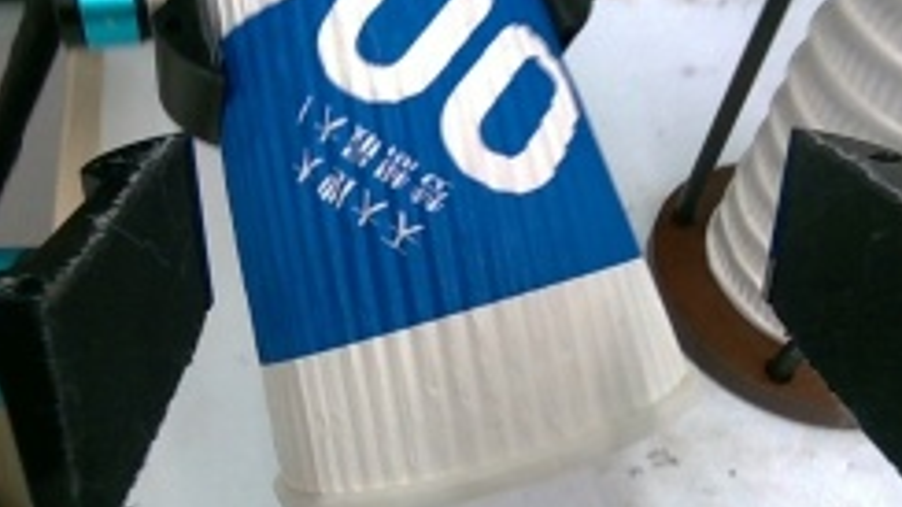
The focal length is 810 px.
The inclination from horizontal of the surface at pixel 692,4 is 0 deg.
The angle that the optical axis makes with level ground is 51 deg.
